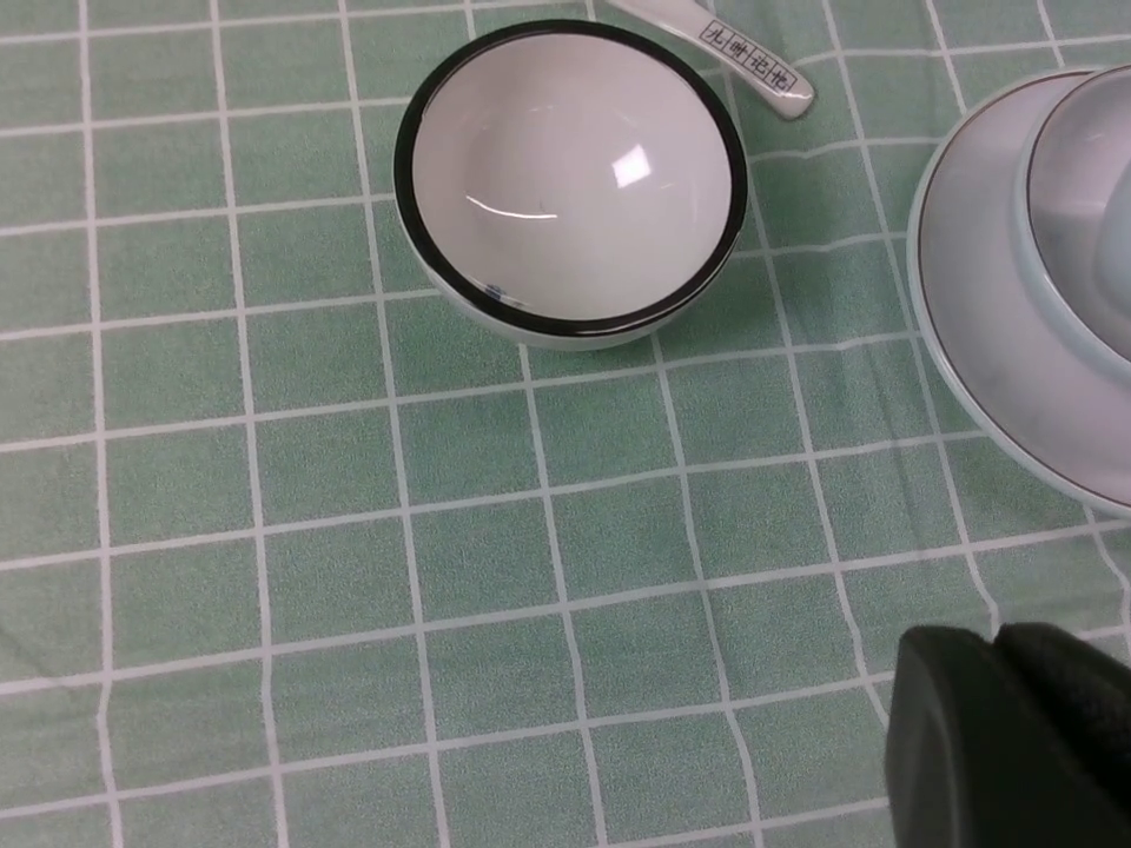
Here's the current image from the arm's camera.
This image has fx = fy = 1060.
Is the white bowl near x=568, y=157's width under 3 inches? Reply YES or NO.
NO.

